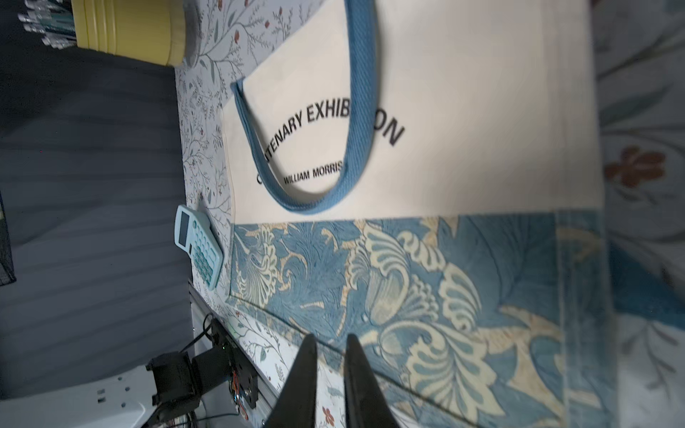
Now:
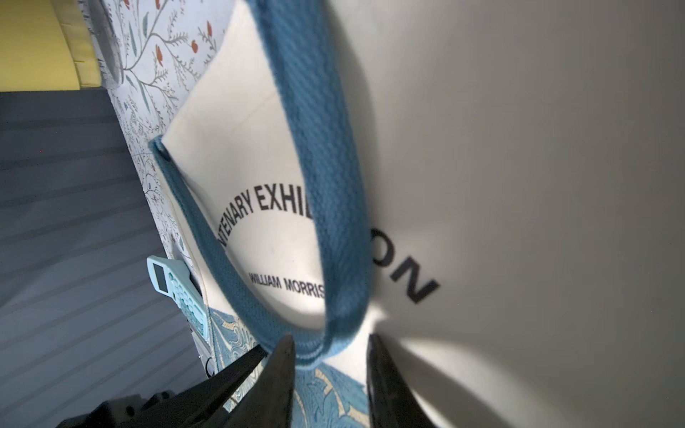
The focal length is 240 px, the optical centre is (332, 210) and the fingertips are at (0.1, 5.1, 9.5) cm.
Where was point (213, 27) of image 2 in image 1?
[283, 10]
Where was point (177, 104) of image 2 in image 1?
[242, 67]
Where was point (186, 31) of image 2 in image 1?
[263, 16]
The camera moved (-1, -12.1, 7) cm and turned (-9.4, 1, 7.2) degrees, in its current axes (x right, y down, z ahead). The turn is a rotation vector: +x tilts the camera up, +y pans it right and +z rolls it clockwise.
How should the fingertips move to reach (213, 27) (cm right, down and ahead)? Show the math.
In image 1: (283, 10)
Lens distortion: small, but non-square pixels can throw off triangulation
Estimated depth ≈ 14.0 cm
Right of the camera ≈ -6.9 cm
Down from the camera ≈ -9.9 cm
Offset = (right, down, depth) - fingertips = (-6.9, -9.9, 14.0) - (0.1, 5.1, 9.5) = (-7.0, -15.0, 4.5) cm
Would the fingertips close on that exact spot? no
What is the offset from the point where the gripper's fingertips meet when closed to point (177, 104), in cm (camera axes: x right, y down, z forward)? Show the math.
In image 1: (242, 67)
Lens distortion: small, but non-square pixels can throw off triangulation
Estimated depth ≈ 21.9 cm
Right of the camera ≈ -14.1 cm
Down from the camera ≈ -9.0 cm
Offset = (right, down, depth) - fingertips = (-14.1, -9.0, 21.9) - (0.1, 5.1, 9.5) = (-14.2, -14.1, 12.4) cm
Would the fingertips close on that exact spot? no
